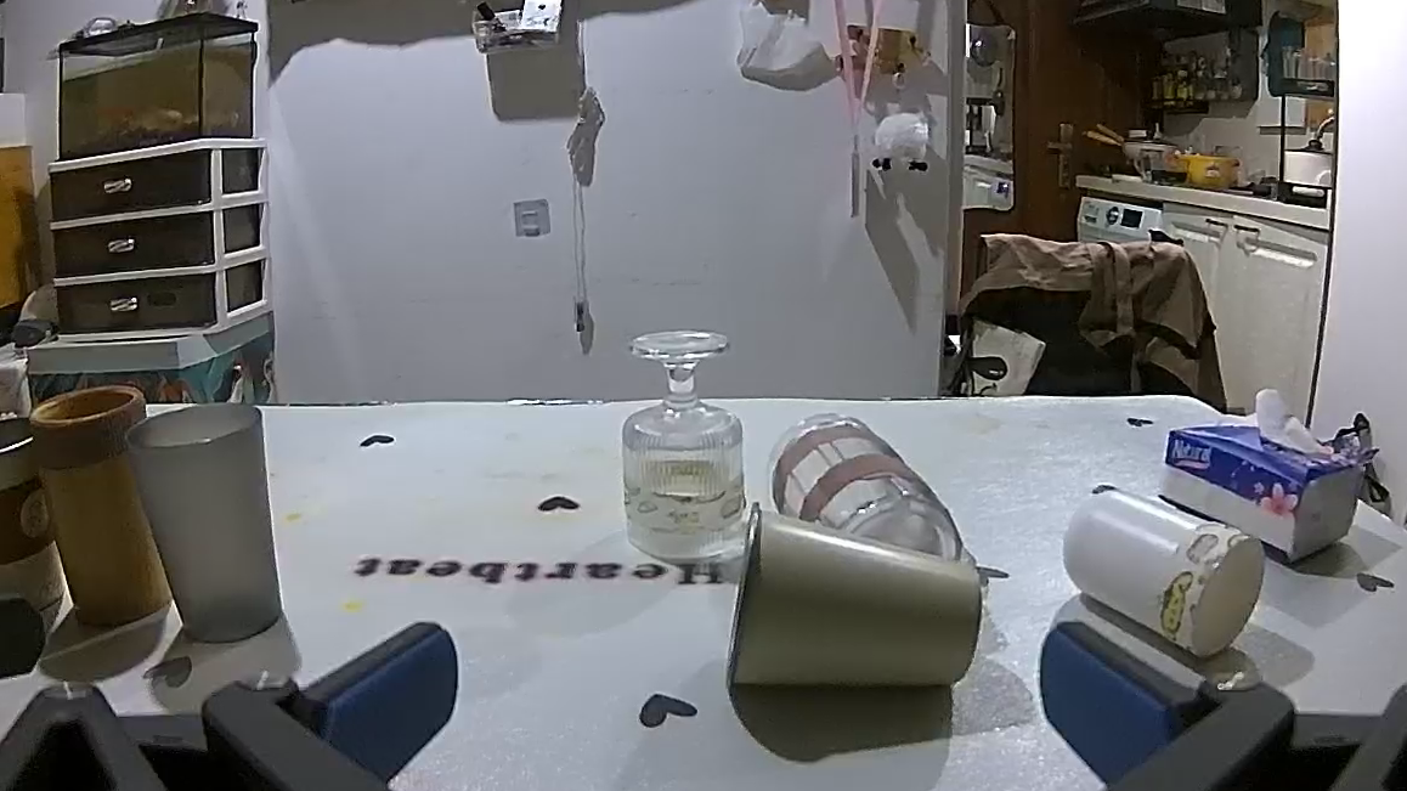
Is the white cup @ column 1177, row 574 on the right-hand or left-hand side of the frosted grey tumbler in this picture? Right
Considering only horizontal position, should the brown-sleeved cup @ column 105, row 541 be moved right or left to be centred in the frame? Right
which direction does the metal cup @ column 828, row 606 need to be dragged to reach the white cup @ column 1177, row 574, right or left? Right
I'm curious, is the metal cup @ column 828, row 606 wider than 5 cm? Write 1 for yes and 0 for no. 1
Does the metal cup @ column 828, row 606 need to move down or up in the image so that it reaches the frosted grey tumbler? Up
